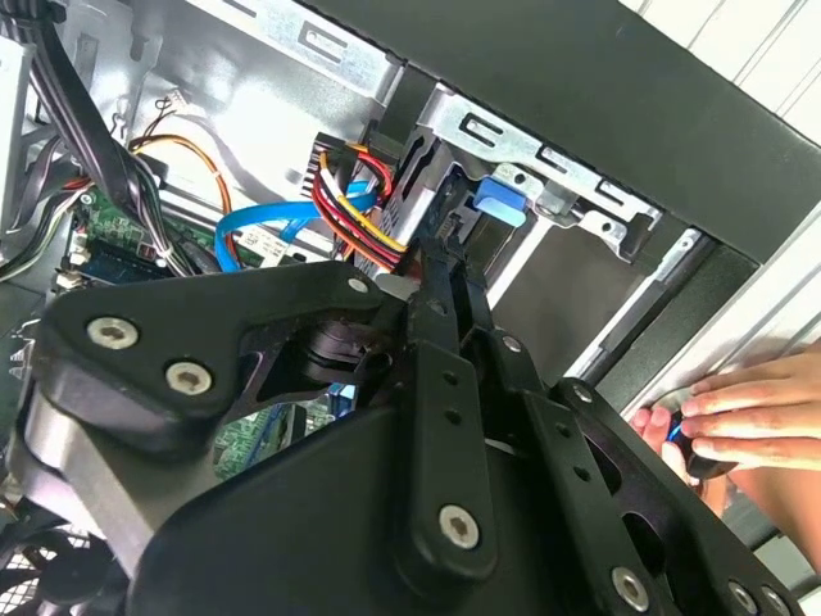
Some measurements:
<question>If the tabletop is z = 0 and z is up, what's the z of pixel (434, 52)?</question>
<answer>6.8 inches</answer>
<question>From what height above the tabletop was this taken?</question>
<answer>12.2 inches</answer>
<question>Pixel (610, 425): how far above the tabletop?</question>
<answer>9.3 inches</answer>
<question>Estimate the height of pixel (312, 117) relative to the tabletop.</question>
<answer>0.0 inches</answer>
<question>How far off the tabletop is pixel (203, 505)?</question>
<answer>10.7 inches</answer>
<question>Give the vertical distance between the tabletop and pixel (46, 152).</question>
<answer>3.6 inches</answer>
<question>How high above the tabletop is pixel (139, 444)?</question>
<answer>10.3 inches</answer>
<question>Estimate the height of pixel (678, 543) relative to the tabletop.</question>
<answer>10.3 inches</answer>
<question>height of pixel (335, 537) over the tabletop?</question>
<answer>10.7 inches</answer>
